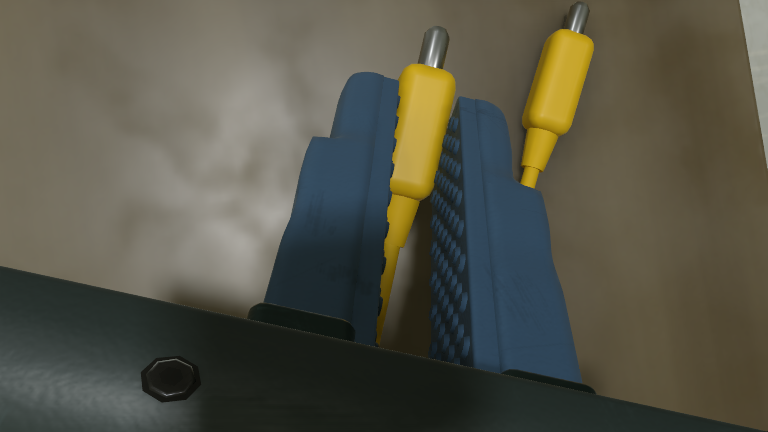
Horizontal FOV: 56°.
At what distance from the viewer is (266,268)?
7.44 inches

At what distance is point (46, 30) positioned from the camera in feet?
0.608

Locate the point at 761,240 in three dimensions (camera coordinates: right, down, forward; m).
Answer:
(0.107, 0.007, 0.205)

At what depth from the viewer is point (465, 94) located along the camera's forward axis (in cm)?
19.7

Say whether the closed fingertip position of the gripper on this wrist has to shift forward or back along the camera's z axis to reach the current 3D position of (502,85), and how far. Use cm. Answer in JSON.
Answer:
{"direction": "forward", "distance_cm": 4.7}

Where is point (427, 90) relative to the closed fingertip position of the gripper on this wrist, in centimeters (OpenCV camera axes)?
(0.2, -0.7, -0.5)

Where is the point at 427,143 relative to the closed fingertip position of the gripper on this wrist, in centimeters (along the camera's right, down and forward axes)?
(0.2, 0.4, -0.6)

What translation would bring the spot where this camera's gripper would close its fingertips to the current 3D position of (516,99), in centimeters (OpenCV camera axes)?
(3.0, -1.4, 4.7)

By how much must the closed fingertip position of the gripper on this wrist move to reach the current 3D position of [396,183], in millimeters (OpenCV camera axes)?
(-4, 12, -6)

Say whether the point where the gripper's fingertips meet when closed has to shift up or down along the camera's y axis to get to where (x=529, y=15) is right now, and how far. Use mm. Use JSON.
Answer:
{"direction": "up", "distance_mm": 37}

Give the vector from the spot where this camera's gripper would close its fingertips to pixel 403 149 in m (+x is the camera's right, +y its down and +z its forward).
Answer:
(-0.003, 0.005, -0.006)

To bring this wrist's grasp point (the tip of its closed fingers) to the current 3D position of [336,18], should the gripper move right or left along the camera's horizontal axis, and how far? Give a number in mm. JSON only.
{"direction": "left", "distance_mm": 20}

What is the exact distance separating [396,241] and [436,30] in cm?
4.5

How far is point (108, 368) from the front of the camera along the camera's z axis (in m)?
0.059

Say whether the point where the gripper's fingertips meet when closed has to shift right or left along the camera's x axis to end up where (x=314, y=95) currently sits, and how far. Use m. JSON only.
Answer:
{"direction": "left", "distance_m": 0.025}

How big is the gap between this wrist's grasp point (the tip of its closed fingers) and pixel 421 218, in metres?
0.047

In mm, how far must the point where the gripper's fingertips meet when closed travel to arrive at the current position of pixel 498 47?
60

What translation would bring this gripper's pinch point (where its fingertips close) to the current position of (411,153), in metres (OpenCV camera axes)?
(-0.001, 0.006, -0.006)
